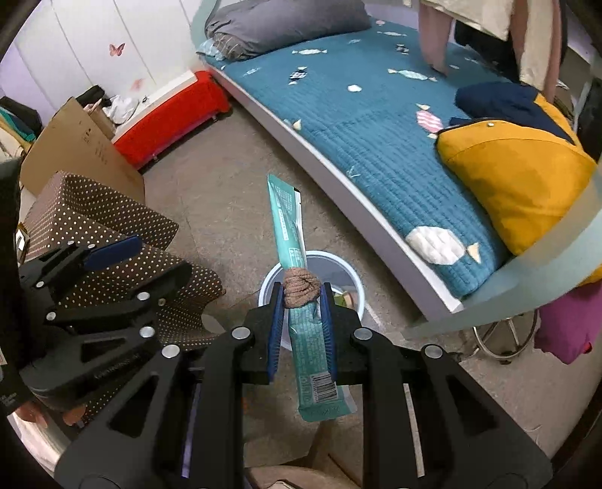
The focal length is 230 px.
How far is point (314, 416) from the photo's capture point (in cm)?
8.7

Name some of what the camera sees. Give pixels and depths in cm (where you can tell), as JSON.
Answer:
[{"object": "long teal foil wrapper", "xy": [290, 233], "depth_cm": 12.8}, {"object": "brown knotted hair tie", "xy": [299, 288]}]

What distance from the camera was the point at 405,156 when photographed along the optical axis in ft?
1.424

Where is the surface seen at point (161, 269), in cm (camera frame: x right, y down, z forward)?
(-23.8, 6.3, 33.3)

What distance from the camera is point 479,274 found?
289 millimetres

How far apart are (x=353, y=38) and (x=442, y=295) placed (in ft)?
4.092

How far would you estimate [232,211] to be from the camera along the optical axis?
1.010m

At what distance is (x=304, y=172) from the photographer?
1035mm

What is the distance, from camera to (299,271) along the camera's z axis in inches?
4.64

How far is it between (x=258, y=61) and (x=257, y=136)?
45.1 cm

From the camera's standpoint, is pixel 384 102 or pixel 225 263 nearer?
pixel 384 102

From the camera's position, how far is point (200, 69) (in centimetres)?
127.8

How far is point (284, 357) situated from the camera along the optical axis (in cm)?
69.8

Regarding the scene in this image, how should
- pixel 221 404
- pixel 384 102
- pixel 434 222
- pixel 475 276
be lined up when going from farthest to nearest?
pixel 384 102 > pixel 434 222 > pixel 475 276 > pixel 221 404

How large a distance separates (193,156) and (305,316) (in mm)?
1444

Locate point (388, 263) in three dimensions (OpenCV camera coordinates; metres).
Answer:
(0.187, 0.070, 0.488)

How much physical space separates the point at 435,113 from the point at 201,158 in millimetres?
1224

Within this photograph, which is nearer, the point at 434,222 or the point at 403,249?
the point at 434,222
